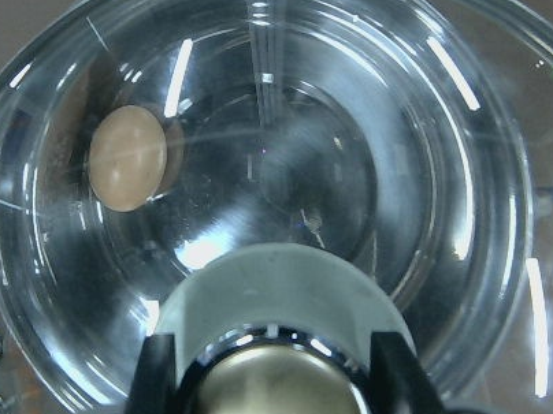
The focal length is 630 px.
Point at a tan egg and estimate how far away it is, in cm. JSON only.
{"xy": [129, 145], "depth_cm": 26.9}
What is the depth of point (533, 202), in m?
0.245
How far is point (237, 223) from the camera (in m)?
0.298
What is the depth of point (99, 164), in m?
0.266
